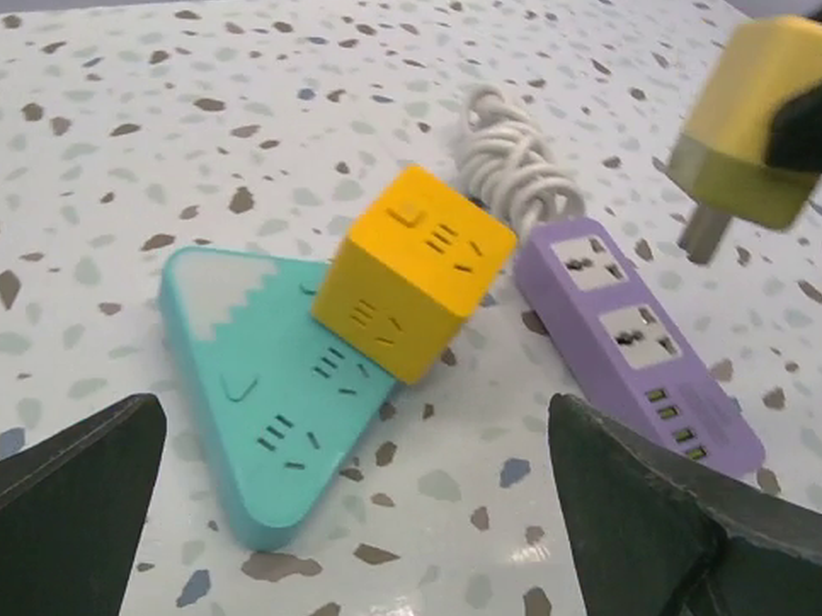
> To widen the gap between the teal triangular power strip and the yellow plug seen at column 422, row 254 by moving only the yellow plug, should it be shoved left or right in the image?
right
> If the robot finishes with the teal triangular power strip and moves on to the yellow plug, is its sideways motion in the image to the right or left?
right
